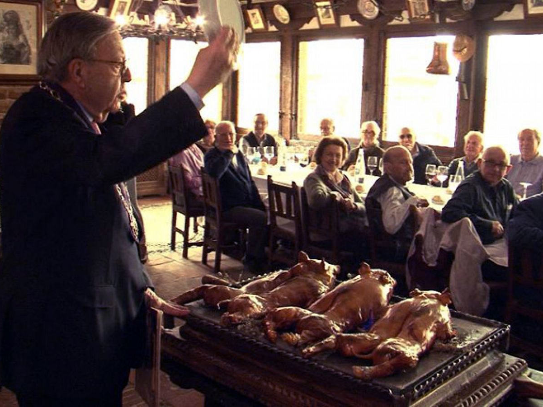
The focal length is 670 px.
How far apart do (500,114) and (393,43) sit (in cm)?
160

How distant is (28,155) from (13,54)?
236 centimetres

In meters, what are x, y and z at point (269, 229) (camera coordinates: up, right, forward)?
(-0.21, -0.02, 5.52)

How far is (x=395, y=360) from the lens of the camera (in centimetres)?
135

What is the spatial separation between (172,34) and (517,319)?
15.8ft

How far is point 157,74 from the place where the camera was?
9147 mm

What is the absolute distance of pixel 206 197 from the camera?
572cm

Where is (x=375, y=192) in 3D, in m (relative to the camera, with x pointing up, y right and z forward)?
(0.07, 0.68, 4.44)

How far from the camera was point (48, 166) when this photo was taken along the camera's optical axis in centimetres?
125

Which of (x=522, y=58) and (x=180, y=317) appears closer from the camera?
(x=180, y=317)

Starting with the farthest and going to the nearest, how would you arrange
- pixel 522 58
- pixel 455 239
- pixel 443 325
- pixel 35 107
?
1. pixel 522 58
2. pixel 455 239
3. pixel 443 325
4. pixel 35 107

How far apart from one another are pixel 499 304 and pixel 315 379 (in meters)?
2.94

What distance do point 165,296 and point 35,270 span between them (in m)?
3.57

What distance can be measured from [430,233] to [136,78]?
597 centimetres

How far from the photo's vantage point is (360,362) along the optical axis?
1422 millimetres

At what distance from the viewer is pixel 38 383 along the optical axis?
4.61 feet

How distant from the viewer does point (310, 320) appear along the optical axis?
1.52 meters

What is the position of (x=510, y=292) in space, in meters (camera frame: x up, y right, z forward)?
(-0.48, 1.30, 3.71)

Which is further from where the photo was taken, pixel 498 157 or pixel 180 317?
pixel 498 157

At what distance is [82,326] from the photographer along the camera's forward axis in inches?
53.8

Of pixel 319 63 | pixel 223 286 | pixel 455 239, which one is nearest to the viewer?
pixel 223 286

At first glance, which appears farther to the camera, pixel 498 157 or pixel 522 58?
pixel 522 58

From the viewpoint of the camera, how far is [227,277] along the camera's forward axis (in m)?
1.96
